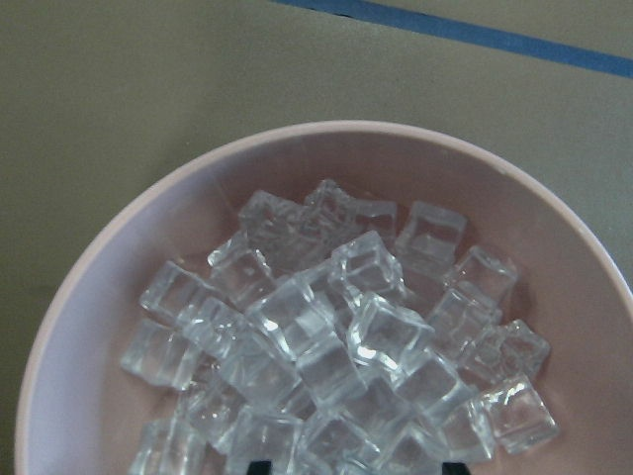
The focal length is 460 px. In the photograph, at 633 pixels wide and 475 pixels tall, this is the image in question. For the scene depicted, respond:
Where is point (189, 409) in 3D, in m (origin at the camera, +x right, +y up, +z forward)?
(-0.053, -0.072, 0.190)

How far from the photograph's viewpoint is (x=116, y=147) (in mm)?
231

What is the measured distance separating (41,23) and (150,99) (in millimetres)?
66

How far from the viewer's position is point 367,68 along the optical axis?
0.236 metres

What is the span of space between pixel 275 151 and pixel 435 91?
127 mm

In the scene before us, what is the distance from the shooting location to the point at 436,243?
0.188 m

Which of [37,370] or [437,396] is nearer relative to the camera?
[37,370]

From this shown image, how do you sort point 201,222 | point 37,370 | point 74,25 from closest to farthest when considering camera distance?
point 37,370, point 201,222, point 74,25

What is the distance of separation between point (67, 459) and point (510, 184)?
0.173 meters

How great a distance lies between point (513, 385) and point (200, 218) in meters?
0.143

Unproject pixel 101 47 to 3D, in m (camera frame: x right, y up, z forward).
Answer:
(-0.109, 0.095, 0.230)

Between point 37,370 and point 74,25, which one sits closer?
point 37,370

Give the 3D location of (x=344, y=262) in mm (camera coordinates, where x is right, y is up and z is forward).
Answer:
(11, -11, 185)

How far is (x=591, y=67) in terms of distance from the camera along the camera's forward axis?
24.2 cm

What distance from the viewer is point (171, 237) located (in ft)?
0.556

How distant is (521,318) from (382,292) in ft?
0.200

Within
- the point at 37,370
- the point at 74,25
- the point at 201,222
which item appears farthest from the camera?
the point at 74,25

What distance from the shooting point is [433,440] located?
0.179m

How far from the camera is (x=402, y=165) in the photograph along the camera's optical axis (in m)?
0.163

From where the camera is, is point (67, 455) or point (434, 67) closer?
point (67, 455)

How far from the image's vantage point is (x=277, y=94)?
23.4 cm

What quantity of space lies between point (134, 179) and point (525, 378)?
0.668ft

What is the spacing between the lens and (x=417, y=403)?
0.181 meters
